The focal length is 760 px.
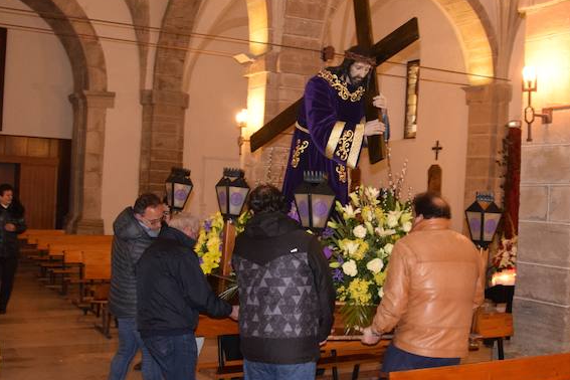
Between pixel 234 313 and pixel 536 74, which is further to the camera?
pixel 536 74

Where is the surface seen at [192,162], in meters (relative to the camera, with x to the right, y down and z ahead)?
(-2.31, -0.69, 19.27)

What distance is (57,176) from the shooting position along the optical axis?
18.8m

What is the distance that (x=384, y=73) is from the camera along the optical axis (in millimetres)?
18987

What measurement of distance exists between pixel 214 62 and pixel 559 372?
15898 mm

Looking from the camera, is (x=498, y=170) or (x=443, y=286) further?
(x=498, y=170)

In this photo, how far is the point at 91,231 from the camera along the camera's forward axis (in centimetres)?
1687

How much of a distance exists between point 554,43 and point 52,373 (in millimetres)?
5238

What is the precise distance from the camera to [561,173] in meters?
5.90

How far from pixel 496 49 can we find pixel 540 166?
29.6 ft

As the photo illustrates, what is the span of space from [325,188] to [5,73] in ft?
48.4

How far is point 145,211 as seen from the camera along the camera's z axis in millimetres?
5781

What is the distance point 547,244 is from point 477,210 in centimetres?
207

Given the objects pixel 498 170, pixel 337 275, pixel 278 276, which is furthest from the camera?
pixel 498 170

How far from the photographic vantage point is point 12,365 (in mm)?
7285

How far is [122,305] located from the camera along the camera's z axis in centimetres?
575

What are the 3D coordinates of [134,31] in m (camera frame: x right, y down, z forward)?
(-3.31, -3.49, 17.06)

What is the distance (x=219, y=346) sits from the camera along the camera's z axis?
6156 millimetres

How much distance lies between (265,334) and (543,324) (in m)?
3.07

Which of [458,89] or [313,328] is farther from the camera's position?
[458,89]

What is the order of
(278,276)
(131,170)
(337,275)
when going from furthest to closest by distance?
(131,170) → (337,275) → (278,276)

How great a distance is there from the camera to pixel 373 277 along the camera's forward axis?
521 cm

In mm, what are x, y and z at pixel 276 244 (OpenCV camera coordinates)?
(-40, 277, 3846)
